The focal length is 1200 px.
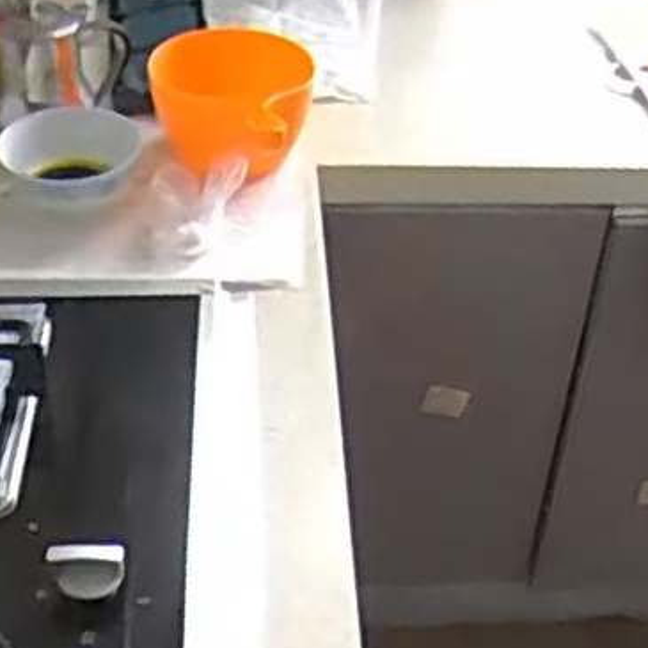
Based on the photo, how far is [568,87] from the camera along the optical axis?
1.292 metres

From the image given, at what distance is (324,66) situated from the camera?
127.8 cm

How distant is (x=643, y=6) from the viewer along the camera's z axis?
1.486 metres

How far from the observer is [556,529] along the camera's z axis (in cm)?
158.9

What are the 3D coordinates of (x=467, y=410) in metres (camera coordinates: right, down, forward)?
(0.173, 0.104, 1.456)

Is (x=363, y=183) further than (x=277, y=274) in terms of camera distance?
Yes

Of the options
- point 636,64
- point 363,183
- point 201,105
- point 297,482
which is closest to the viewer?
point 297,482

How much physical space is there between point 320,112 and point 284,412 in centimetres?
47.3

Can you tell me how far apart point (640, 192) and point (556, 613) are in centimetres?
74.8

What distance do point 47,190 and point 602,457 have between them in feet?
2.676

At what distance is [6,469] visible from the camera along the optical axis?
80.9 centimetres

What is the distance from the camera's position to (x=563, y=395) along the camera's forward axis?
1435 millimetres

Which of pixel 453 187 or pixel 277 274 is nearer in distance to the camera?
pixel 277 274

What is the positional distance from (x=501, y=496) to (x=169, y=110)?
71.8 cm

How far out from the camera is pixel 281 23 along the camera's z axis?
53.81 inches

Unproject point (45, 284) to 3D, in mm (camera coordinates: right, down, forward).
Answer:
(-226, -32, 970)

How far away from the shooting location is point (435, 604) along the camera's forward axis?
169.6 centimetres

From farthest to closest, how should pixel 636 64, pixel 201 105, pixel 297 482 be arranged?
pixel 636 64 > pixel 201 105 > pixel 297 482

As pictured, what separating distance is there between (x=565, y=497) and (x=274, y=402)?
76.9cm

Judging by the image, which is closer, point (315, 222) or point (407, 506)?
point (315, 222)

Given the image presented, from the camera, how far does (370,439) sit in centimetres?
150.0

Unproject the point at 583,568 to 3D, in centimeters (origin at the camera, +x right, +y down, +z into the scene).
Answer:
(34.9, 32.9, 163.9)

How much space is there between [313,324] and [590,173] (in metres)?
0.386
